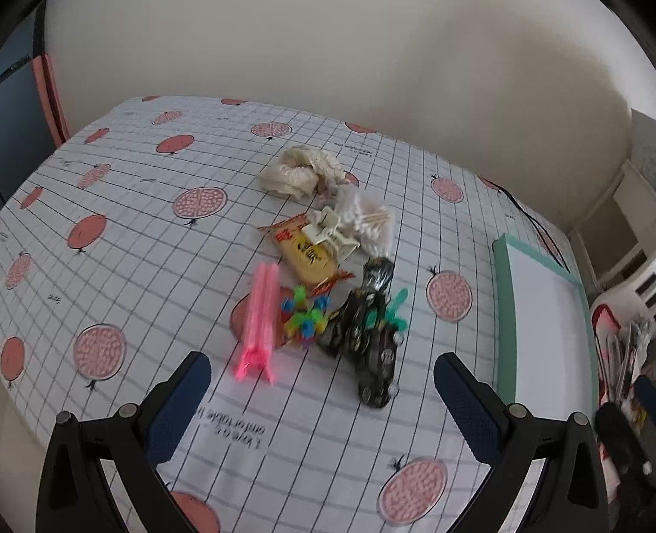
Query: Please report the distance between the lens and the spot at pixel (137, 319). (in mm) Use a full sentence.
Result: From the lens, the spot at pixel (137, 319) is about 203mm away.
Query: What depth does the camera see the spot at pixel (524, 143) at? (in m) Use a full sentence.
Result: In this image, the depth of the spot at pixel (524, 143) is roughly 0.428m.
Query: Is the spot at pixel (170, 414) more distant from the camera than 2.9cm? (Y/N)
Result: Y
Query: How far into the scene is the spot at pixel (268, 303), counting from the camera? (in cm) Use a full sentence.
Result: From the viewpoint of this photo, the spot at pixel (268, 303) is 21.5cm away.
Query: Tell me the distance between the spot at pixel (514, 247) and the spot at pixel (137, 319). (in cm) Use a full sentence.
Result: From the spot at pixel (514, 247) to the spot at pixel (137, 319) it is 50.3cm.
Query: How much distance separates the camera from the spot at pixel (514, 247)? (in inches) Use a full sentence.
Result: The depth of the spot at pixel (514, 247) is 13.4in.
